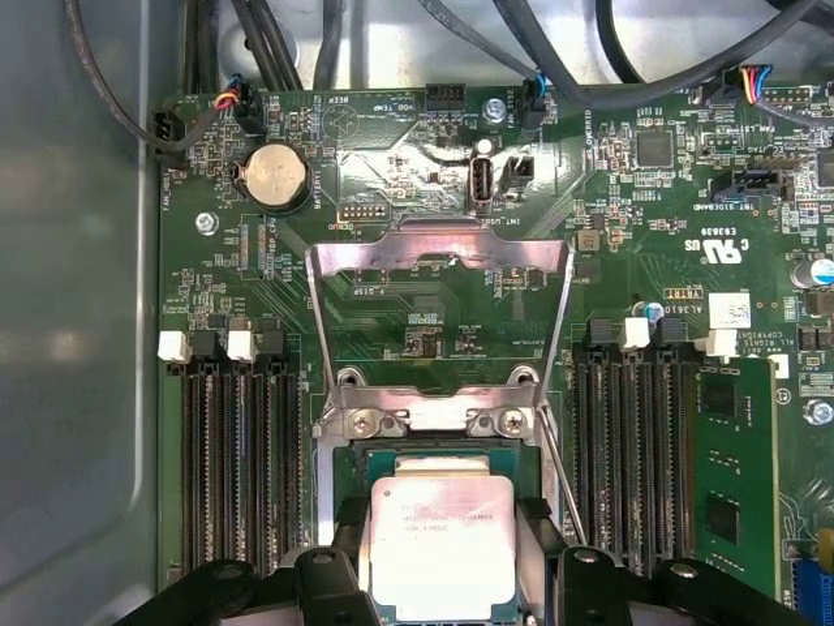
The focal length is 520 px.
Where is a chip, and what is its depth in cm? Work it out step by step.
Position in the image: (653, 142)
Endpoints: (654, 131), (654, 167)
Size in pixels = 167 − 131 = 36 px
True size ≈ 1.2 cm
Distance = focal length × true size / size in pixels = 520 × 1.2 / 36 = 17.3 cm
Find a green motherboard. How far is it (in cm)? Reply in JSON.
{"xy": [691, 202], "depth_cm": 16.6}
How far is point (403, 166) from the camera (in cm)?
16.8
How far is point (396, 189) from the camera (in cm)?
16.8
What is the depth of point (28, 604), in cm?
11.6
